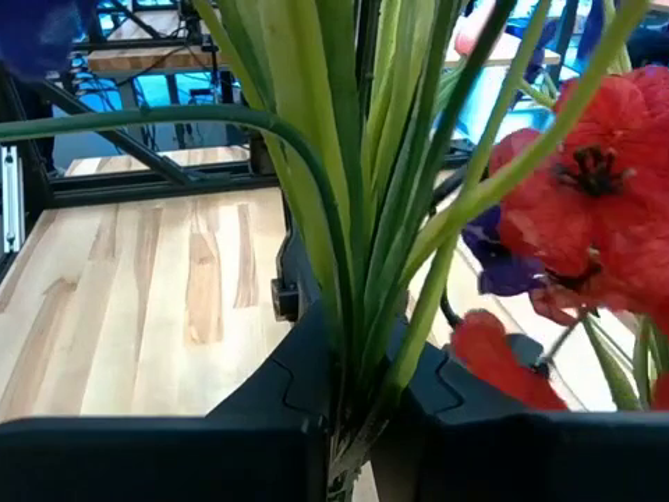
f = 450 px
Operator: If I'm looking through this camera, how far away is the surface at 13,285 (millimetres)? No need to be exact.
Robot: 534 mm
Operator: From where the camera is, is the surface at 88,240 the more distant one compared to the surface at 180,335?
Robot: Yes
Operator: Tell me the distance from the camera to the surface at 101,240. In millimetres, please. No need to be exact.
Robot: 615 mm
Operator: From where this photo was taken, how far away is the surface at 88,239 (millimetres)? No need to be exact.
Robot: 618 mm
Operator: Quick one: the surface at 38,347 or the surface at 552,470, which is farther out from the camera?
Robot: The surface at 38,347
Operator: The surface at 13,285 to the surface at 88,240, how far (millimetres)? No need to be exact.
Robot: 111 mm
